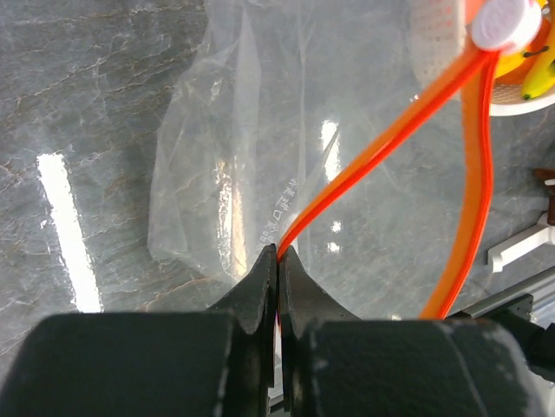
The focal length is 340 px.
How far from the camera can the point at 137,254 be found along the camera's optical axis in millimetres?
306

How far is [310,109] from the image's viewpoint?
13.95 inches

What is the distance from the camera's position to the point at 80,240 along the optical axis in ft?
0.926

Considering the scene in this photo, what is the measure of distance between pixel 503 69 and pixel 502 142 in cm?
19.0

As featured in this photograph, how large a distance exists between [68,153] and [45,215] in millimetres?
53

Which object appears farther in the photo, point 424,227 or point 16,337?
point 424,227

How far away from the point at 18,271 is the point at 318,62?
1.073 feet

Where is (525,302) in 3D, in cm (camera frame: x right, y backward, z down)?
(46.0, -63.7, 17.6)

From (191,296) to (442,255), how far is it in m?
0.371

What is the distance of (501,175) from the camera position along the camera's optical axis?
0.533 m

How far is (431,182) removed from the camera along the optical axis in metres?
0.461

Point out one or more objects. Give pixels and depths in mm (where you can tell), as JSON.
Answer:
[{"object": "zipper strip", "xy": [390, 130]}, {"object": "bag", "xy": [243, 148], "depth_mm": 330}]

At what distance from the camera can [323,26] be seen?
0.341m

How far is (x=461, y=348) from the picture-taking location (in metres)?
0.032

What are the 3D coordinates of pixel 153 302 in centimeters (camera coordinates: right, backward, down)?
(-12.2, -32.3, 8.8)

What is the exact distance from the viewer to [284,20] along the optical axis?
0.322 metres

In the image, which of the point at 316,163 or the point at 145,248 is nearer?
the point at 145,248

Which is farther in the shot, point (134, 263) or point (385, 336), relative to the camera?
point (134, 263)
